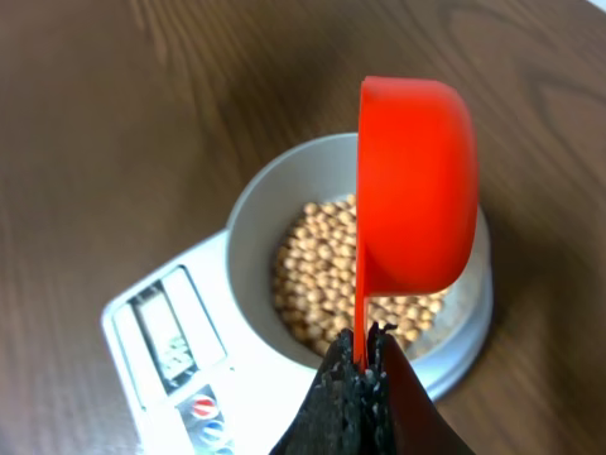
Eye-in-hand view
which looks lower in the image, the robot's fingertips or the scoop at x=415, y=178 The robot's fingertips.
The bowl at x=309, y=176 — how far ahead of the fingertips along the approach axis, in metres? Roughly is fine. 0.14 metres.
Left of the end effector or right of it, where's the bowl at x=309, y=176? Left.
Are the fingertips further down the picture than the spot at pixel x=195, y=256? Yes.
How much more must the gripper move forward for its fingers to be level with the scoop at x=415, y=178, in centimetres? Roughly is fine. 2 centimetres.
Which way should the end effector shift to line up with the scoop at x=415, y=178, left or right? Right.
